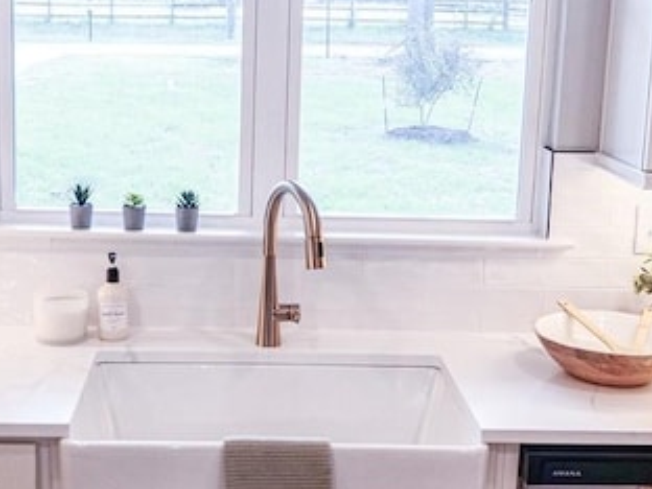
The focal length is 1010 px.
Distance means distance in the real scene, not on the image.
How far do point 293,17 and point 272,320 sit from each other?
2.47 ft

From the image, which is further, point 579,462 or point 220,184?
point 220,184

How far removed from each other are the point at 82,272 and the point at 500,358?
103 cm

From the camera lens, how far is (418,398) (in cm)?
241

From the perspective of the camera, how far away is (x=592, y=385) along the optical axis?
228 centimetres

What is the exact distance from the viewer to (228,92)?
253 centimetres

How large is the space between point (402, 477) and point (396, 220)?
0.80 metres

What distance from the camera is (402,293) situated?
256 centimetres

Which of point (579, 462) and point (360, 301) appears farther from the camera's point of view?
point (360, 301)

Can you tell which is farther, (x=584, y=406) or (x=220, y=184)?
(x=220, y=184)

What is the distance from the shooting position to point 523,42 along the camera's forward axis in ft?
8.46

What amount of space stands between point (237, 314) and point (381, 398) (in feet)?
1.36

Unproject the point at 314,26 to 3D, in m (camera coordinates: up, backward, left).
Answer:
(0.55, -2.51, 0.03)

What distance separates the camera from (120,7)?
2.46 m

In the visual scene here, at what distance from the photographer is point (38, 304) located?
2.36m

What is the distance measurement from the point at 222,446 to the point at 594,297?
1119mm

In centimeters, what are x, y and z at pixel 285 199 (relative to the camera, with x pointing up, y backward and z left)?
(11, -256, 10)

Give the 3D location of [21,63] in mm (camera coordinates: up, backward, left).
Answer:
(453, -2473, 762)

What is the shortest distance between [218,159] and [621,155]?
0.98m

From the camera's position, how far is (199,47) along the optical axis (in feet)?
8.21

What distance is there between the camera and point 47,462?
197 centimetres
